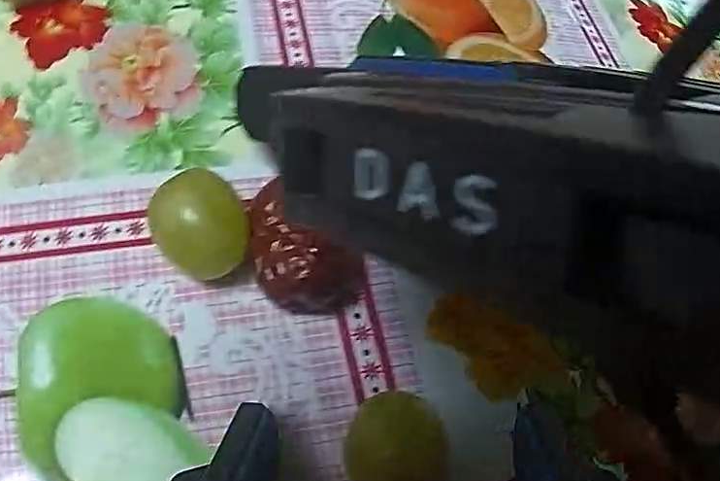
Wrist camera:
The green grape at column 200, row 227 lies at roughly 12.5 cm from the camera.
The breadth of the green grape at column 200, row 227 is about 2.1 cm.
